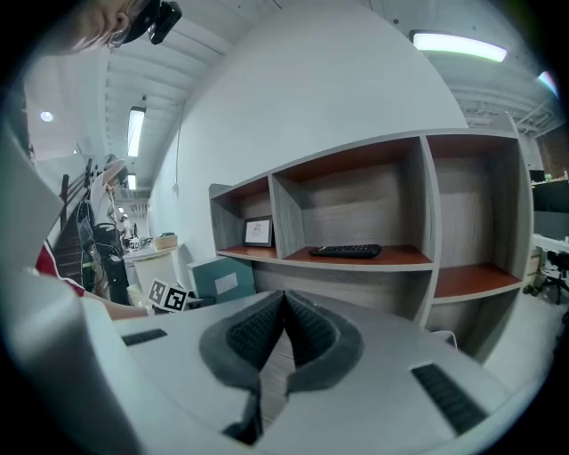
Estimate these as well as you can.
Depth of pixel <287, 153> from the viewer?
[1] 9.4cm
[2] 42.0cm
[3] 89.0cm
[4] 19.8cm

2

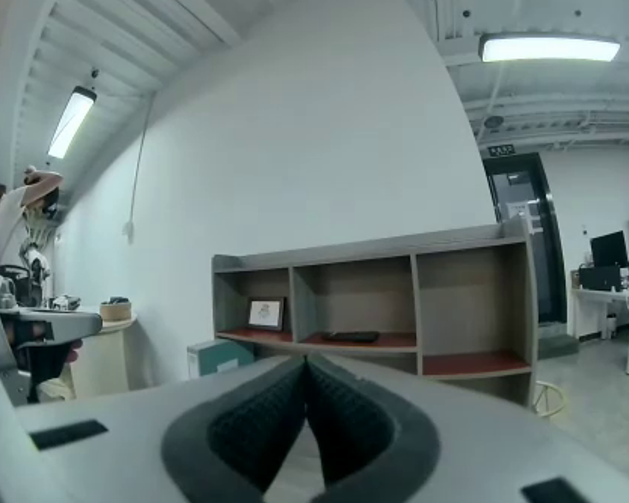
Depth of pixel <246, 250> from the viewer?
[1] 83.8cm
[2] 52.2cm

1

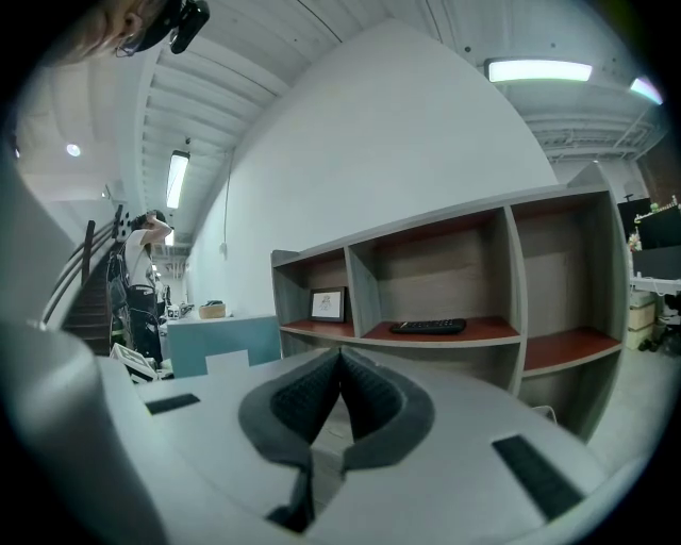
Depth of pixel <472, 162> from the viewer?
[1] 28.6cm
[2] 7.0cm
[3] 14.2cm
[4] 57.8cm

1

